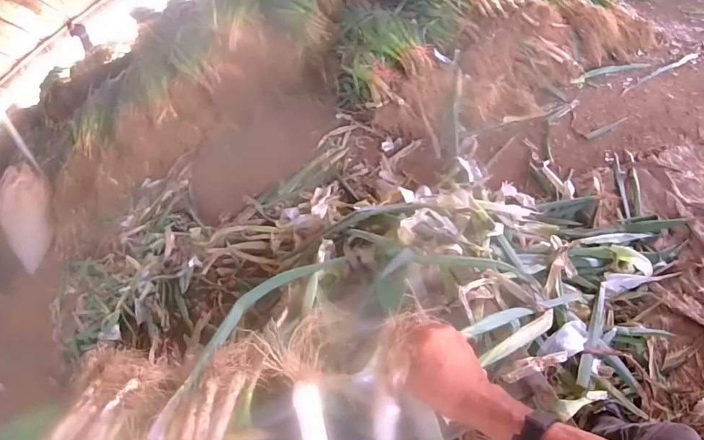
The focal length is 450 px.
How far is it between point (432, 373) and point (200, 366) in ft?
1.61

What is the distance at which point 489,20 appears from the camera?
5.095 feet

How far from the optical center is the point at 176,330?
1341mm

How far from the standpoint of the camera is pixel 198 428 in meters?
0.66

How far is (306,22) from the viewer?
7.087ft

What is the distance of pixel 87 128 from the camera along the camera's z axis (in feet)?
7.57

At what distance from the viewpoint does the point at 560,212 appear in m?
1.12

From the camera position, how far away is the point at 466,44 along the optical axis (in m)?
1.63

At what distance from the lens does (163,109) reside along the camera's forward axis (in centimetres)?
224.2

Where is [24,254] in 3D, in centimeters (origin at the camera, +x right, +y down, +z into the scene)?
(-180.7, 12.3, 197.1)

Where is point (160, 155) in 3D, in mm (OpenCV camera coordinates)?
(-1009, -358, 2199)

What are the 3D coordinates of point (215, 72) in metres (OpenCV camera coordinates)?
(-0.724, -0.792, 2.203)

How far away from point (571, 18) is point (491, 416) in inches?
70.84

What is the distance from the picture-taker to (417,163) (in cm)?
150.3
